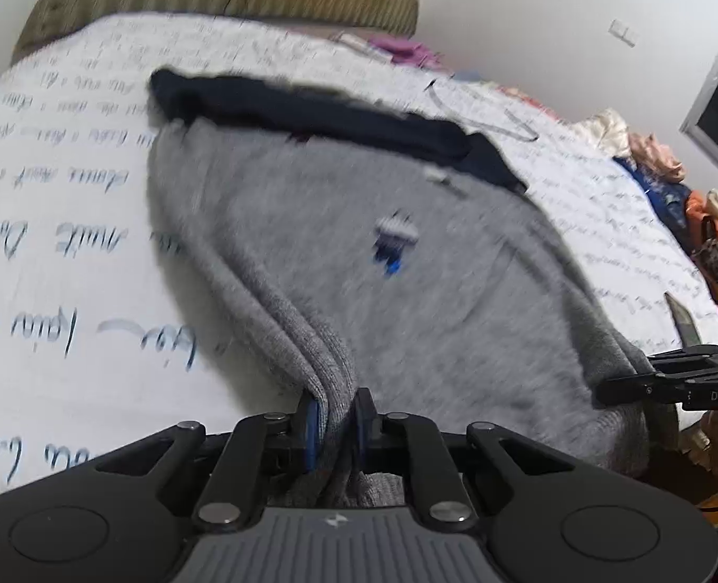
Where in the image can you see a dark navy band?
(318, 111)

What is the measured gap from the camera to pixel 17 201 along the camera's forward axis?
185 mm

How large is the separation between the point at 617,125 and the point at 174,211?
125.1cm

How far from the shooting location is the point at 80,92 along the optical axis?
30.6 cm

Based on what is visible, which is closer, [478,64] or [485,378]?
[485,378]

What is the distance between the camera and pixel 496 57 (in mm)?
1938

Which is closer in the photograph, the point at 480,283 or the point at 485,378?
the point at 485,378

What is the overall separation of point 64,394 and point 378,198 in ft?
0.88

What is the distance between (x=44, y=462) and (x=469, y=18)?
2598 mm

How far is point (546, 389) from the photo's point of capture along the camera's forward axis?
0.22 meters

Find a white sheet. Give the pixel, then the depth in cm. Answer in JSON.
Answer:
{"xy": [51, 204], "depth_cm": 19.5}

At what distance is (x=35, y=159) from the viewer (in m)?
0.22

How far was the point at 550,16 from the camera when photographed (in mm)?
1659

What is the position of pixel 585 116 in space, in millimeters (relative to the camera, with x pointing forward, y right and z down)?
(1845, 1315, -1012)

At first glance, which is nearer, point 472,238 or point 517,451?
point 517,451

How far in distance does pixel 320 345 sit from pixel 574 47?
8.026ft

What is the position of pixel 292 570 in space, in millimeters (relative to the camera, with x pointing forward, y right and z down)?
(46, -9, 40)

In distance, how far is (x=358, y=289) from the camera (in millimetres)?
236

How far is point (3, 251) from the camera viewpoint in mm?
158
